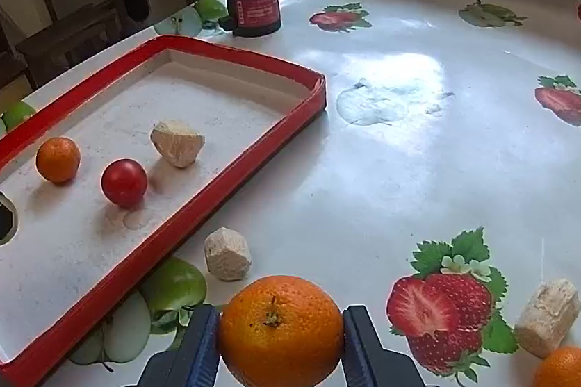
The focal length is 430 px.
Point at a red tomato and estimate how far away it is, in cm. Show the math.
Location: (125, 178)
Opposite edges: (116, 204), (133, 160)
Size in pixels = sqrt((133 - 116)^2 + (204 - 160)^2) = 47 px
Real size ≈ 3.1 cm
Distance from the camera = focal length * real size / size in pixels = 430 * 3.1 / 47 = 28.4 cm
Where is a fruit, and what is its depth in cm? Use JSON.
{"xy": [59, 156], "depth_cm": 28.7}
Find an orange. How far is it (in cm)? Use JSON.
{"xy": [279, 328], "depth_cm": 10.4}
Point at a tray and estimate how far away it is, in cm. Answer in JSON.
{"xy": [28, 297], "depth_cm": 23.5}
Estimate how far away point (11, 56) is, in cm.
161.3
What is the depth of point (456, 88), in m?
0.340
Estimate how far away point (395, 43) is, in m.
0.403
